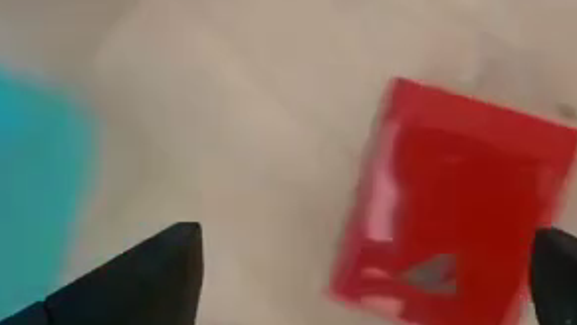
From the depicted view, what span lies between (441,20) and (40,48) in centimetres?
12.2

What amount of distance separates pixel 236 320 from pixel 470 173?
0.08 m

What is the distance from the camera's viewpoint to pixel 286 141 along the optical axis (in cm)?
18.3

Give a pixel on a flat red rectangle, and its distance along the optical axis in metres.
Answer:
[461,215], 0.146 metres

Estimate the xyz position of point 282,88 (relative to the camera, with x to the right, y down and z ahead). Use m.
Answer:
(-0.002, -0.021, 0.183)

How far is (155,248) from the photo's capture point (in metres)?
0.09

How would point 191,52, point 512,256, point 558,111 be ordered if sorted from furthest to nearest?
point 191,52
point 558,111
point 512,256

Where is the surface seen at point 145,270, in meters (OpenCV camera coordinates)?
(-0.019, 0.014, 0.085)

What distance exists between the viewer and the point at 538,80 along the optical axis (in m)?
0.17

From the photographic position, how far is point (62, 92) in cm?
19.9

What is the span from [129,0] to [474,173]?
4.53 inches

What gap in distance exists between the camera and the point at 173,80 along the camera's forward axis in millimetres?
191

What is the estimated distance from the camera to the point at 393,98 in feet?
0.49

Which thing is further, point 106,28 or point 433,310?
point 106,28

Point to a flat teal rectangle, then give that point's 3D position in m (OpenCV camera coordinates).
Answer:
(4, 185), at (-0.089, 0.007, 0.204)

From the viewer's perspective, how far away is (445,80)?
0.565ft

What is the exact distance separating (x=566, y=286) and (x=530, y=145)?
5.6 cm

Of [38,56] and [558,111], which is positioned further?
[38,56]

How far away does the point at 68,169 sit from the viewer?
198mm
